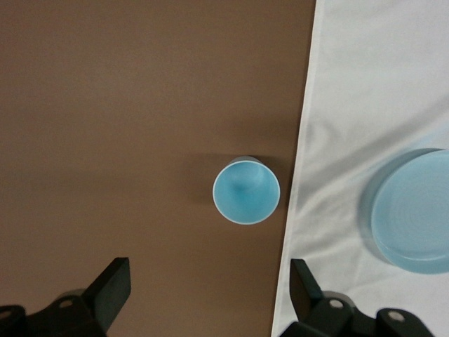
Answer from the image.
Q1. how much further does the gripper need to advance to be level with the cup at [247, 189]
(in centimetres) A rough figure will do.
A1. 23 cm

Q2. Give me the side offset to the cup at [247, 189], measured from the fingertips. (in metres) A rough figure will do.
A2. 0.04 m right

